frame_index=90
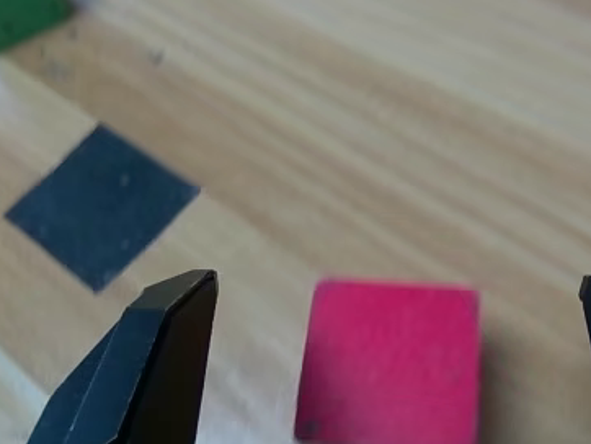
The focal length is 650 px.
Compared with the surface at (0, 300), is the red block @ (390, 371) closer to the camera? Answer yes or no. yes
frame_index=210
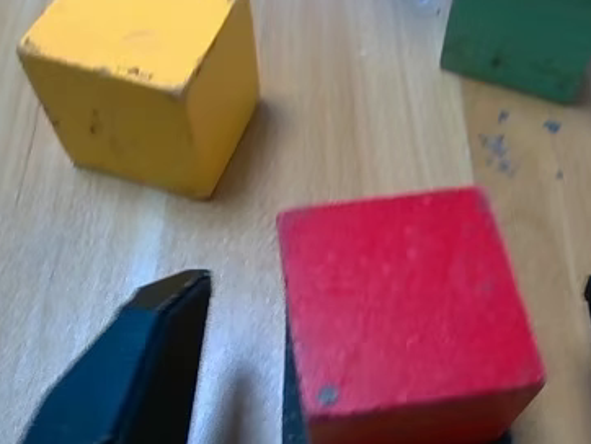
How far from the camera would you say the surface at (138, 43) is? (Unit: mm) about 153 mm
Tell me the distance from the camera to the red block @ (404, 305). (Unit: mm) about 114 mm
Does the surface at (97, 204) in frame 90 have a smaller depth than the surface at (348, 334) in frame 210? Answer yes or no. no
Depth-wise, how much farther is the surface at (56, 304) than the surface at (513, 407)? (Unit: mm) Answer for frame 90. about 54 mm
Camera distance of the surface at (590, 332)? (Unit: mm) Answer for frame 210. about 148 mm
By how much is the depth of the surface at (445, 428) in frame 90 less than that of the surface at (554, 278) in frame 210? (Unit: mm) 27 mm
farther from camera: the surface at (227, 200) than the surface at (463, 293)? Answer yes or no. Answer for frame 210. yes
